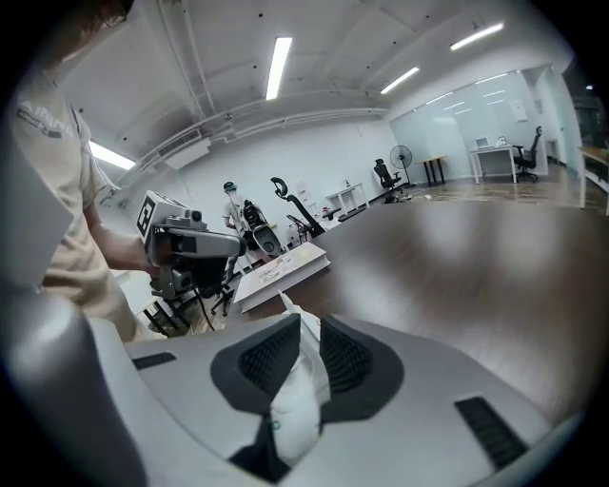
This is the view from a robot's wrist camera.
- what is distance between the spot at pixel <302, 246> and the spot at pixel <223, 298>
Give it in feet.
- 7.3 ft
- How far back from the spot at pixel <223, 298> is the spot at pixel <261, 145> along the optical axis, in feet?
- 3.0 ft
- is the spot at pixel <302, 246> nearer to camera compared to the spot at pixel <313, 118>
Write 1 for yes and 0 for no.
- 1
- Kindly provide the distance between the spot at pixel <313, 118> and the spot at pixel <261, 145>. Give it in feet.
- 4.8 ft
